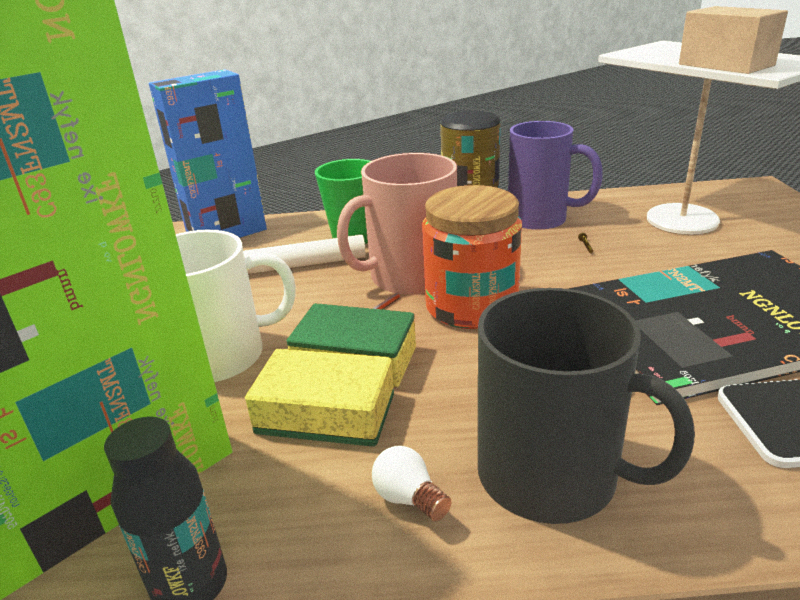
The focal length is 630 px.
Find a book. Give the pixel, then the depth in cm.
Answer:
(714, 321), 52.4 cm

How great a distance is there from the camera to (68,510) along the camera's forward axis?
0.364 m

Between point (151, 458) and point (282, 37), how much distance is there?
3.098 metres

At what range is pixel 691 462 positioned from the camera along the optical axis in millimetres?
410

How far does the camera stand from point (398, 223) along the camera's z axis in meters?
0.579

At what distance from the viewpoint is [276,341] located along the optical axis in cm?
55.9

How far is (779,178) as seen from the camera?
2434mm

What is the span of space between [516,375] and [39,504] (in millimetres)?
271

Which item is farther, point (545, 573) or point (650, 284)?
point (650, 284)

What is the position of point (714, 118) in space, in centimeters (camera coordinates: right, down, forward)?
(156.8, -90.5, 316.0)

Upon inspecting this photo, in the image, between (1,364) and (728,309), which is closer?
(1,364)

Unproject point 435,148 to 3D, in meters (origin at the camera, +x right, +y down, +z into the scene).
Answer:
(0.168, -0.718, 3.006)

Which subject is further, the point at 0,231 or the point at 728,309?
the point at 728,309

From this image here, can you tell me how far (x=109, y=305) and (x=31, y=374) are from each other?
0.166 feet

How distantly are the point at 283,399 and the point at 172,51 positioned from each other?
2792 mm

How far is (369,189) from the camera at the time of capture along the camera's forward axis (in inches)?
22.90

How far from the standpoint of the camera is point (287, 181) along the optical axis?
2730mm

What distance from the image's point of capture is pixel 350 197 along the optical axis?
2.224 feet
